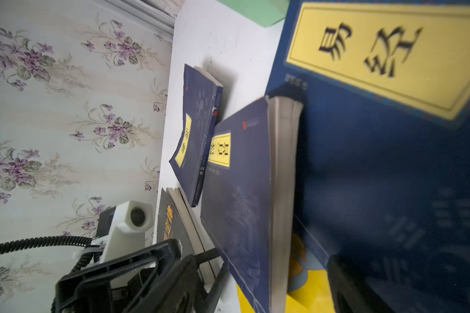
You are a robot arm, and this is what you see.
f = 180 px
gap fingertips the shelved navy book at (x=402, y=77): 10.2 cm
